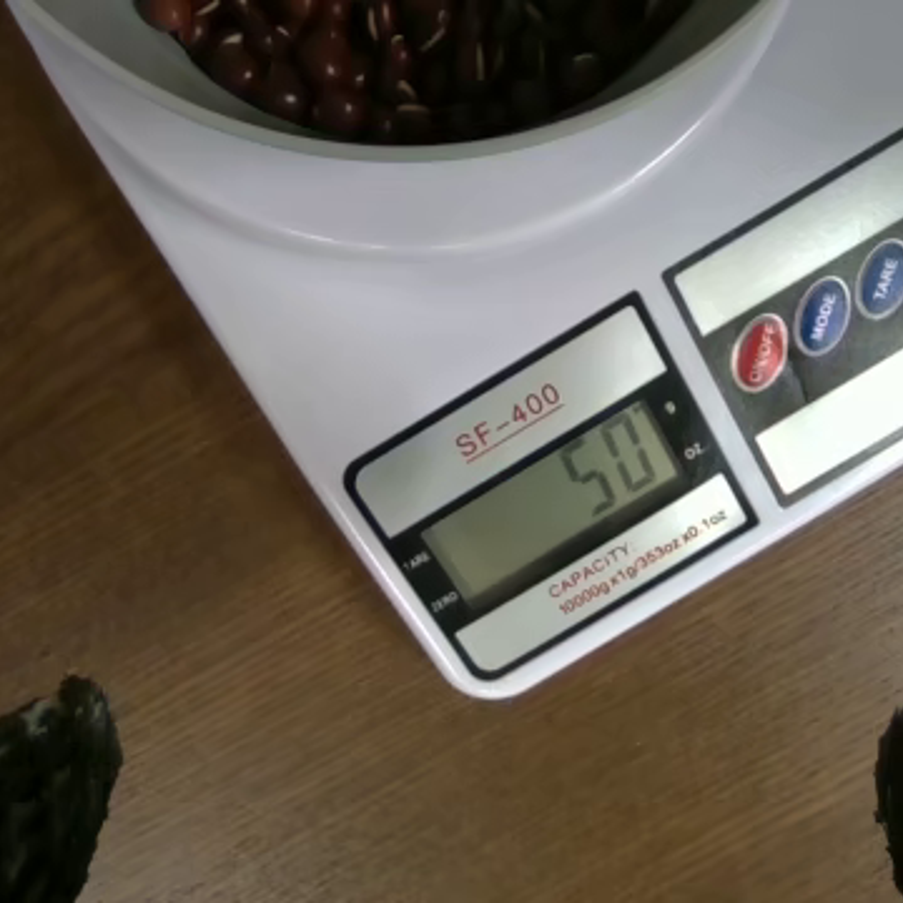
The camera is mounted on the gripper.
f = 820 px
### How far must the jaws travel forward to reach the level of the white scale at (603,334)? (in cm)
8.2 cm

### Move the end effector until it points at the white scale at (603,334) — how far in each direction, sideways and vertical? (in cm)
Right: 1.8 cm and up: 2.3 cm

